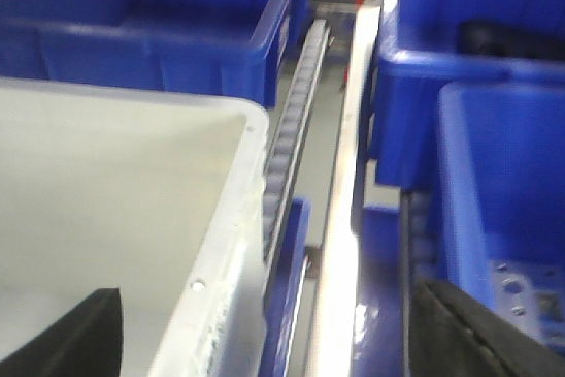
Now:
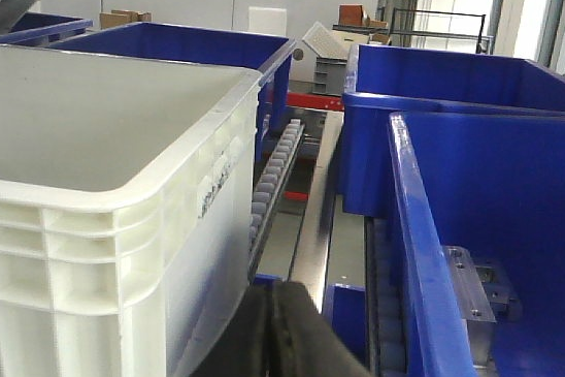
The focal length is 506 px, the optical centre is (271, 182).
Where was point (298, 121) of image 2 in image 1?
[322, 23]
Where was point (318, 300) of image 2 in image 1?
[348, 339]
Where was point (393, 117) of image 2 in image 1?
[445, 96]
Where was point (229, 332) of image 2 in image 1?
on the gripper
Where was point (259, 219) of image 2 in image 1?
[276, 202]
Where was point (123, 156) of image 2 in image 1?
[101, 200]
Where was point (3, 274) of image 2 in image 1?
out of view
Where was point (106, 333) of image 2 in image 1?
out of view
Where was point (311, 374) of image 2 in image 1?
on the gripper
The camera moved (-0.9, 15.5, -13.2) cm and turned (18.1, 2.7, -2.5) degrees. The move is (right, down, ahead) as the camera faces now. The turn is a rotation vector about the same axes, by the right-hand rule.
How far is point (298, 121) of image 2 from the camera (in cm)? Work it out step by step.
Match in image 1: (322, 23)
Lens distortion: small
Without the rotation = (322, 23) rotated by (-18.1, -2.7, 2.5) degrees = (299, 190)
Disparity in y = 190 - 121 = 69 px
Pixels from centre = 190 - 182 = 8 px
Depth = (focal length * move down - pixels from centre * move ahead) / disparity = (506 * 15.5 - 8 * (-13.2)) / 69 = (7843 - (-105.6)) / 69 = 7948.6 / 69 = 115.2 cm
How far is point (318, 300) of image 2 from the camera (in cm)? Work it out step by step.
Match in image 1: (348, 339)
Lens distortion: small
Without the rotation = (348, 339) rotated by (-18.1, -2.7, 2.5) degrees = (323, 542)
Disparity in y = 542 - 300 = 242 px
Pixels from centre = 542 - 182 = 360 px
Depth = (focal length * move down - pixels from centre * move ahead) / disparity = (506 * 15.5 - 360 * (-13.2)) / 242 = (7843 - (-4752)) / 242 = 12595 / 242 = 52.0 cm
